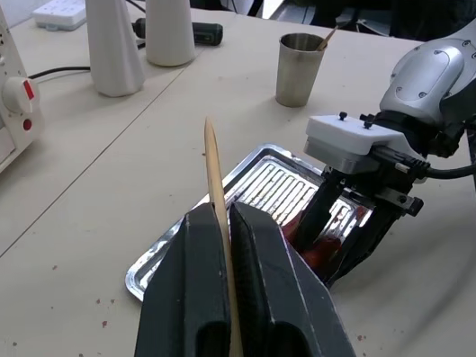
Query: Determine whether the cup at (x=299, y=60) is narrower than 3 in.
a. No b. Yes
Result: b
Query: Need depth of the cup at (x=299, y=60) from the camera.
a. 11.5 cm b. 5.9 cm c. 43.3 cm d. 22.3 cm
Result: c
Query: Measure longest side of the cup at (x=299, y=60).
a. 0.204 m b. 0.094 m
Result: b
